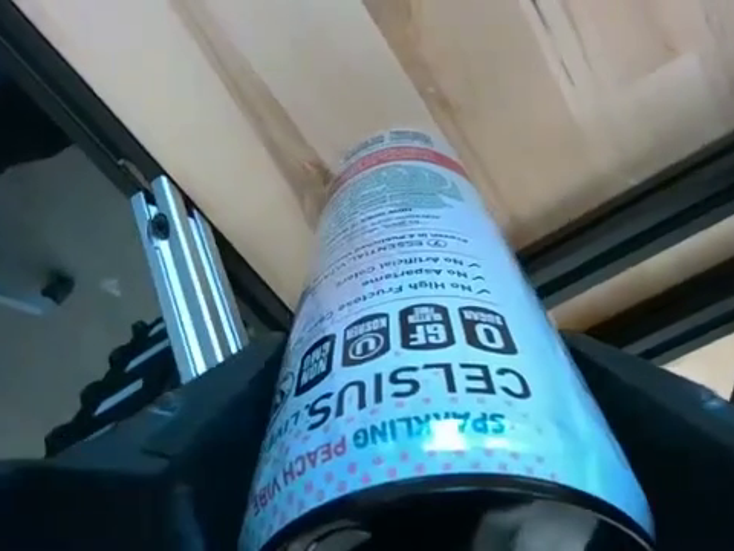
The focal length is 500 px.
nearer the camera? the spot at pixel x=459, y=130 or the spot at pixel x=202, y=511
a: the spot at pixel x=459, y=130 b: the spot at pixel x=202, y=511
b
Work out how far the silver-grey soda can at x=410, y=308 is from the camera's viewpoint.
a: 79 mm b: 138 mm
a
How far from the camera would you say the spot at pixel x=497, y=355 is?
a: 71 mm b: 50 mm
a
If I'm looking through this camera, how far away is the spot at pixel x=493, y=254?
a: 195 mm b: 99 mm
b
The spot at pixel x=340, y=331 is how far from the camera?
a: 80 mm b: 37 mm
a
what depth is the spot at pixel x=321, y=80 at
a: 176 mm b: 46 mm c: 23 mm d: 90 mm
a
